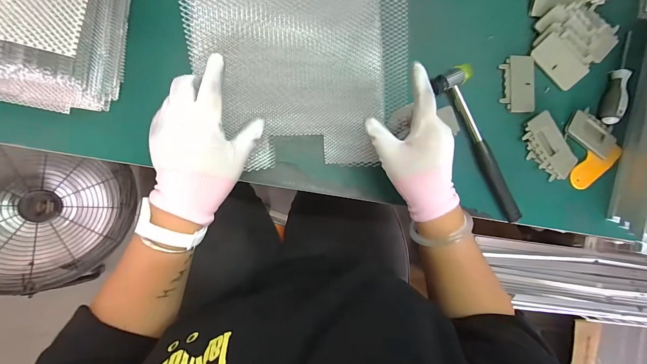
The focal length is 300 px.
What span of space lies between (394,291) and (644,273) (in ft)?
2.573

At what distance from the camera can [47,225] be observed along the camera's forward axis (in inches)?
29.64

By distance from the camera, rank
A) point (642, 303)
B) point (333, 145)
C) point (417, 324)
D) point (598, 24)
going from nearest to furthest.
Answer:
point (417, 324)
point (333, 145)
point (598, 24)
point (642, 303)

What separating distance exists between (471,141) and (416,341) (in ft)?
1.016

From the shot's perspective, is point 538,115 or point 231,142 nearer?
point 231,142

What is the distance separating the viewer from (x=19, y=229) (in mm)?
714

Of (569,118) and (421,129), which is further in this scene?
(569,118)

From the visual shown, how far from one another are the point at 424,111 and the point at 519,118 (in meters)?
0.234

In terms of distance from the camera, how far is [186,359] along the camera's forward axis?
0.244 metres

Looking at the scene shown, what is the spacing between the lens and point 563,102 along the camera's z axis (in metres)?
0.477

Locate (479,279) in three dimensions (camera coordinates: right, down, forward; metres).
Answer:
(0.202, 0.126, 0.388)

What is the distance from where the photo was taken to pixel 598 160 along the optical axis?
476 millimetres

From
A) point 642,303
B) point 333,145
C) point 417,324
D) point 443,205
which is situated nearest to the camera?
point 417,324

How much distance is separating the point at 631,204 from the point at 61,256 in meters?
1.214

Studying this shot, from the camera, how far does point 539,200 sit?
0.491 metres

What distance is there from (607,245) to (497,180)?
0.532 meters

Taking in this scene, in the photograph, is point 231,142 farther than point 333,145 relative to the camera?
No

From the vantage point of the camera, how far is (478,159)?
45.7cm

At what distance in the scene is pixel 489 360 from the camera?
0.890 ft

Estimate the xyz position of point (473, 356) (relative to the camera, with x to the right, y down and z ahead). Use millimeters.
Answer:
(138, 160, 275)

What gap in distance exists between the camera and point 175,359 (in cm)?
24.5

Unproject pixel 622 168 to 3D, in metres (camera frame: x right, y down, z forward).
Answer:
(0.500, -0.022, 0.502)

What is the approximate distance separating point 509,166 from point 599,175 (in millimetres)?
150
